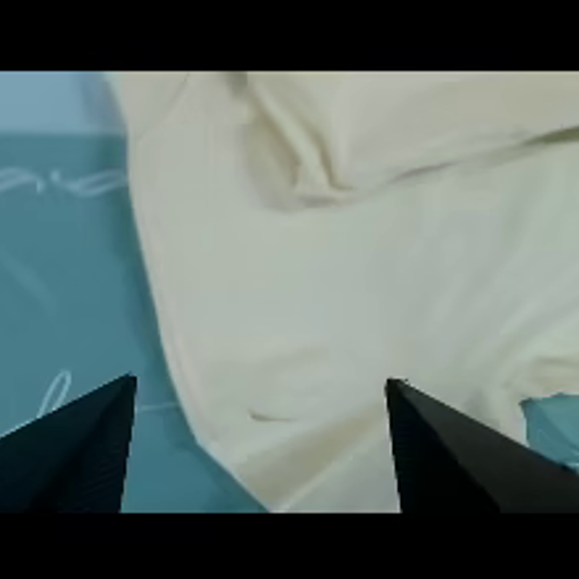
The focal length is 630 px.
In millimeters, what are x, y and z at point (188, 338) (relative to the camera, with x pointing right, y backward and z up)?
(-46, -288, -22)

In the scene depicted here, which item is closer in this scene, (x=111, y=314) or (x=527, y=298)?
(x=111, y=314)

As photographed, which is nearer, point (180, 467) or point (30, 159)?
point (30, 159)

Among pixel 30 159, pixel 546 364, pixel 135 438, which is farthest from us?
pixel 546 364

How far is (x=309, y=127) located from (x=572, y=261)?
8.23 inches

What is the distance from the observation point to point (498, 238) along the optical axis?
352 mm

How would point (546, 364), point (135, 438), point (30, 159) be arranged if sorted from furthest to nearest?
point (546, 364), point (135, 438), point (30, 159)

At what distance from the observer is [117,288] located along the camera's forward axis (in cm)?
26.3

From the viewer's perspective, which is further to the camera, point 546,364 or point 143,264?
point 546,364

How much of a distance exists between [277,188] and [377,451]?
0.627 ft

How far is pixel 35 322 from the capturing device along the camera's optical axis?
0.833 feet

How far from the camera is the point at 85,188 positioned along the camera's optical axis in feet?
0.786

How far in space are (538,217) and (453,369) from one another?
0.100 metres

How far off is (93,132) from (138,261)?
2.20 inches

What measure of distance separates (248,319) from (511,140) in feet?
0.527

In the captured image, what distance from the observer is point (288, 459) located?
356mm

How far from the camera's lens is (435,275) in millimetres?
342

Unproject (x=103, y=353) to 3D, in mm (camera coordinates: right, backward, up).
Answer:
(-81, -274, -28)

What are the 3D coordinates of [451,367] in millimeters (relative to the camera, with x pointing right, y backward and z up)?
(96, -378, -46)

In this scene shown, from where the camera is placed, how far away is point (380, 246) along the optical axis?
12.43 inches

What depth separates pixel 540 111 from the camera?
323 millimetres

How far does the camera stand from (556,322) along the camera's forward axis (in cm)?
41.0
